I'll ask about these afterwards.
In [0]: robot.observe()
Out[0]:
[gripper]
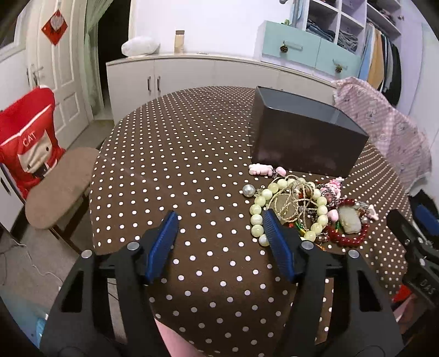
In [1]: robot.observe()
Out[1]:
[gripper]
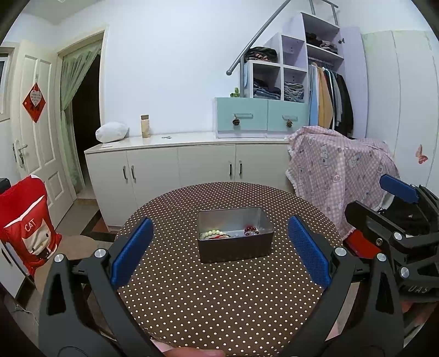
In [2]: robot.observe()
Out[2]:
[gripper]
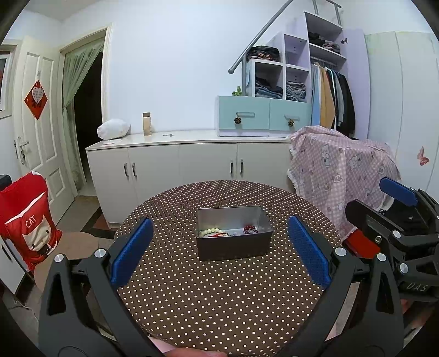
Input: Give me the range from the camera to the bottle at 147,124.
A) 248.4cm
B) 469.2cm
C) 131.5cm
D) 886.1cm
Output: C
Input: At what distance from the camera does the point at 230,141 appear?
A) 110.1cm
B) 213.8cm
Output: A
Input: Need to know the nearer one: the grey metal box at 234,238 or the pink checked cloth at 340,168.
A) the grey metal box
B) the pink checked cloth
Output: A
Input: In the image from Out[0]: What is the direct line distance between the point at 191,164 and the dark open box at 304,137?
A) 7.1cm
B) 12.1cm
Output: B
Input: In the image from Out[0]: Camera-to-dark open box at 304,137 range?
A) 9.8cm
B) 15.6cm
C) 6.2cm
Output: B
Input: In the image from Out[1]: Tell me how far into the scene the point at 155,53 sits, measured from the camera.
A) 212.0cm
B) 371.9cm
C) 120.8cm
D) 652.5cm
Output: C
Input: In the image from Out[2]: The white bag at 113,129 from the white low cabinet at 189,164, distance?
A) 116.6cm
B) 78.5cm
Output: B
